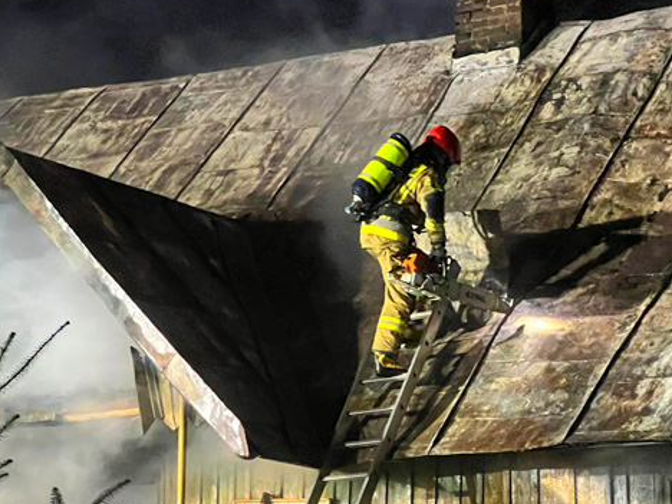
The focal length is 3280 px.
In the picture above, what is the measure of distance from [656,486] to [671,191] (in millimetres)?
3503

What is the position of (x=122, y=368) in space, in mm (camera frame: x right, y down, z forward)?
(-1380, 753, 21196)

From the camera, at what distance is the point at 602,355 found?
1808 cm

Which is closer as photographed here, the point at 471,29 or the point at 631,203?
the point at 631,203

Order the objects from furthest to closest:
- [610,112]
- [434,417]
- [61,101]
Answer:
[61,101]
[610,112]
[434,417]

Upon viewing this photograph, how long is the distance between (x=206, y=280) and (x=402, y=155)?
1836 millimetres

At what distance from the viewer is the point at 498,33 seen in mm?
25147

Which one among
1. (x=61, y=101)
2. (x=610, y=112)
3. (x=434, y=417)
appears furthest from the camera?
(x=61, y=101)

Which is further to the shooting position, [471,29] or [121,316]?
[471,29]

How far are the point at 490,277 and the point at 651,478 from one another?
3.02m

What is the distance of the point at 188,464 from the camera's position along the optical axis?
21093mm

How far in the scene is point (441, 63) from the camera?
25.7m

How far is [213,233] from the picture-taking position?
879 inches

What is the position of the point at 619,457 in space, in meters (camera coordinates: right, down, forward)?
(1.50, 1.09, 17.42)

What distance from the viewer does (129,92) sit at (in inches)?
1136

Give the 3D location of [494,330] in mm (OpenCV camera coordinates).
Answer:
(941, 468, 19477)

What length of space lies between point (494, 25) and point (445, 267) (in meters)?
6.06

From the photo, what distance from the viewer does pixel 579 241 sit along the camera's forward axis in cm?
2020

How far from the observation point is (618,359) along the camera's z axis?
17.9m

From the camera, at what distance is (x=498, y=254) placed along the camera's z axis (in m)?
20.0

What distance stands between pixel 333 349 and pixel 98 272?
6.68 ft

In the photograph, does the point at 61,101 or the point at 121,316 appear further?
the point at 61,101

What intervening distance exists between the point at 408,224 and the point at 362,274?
6.80 feet
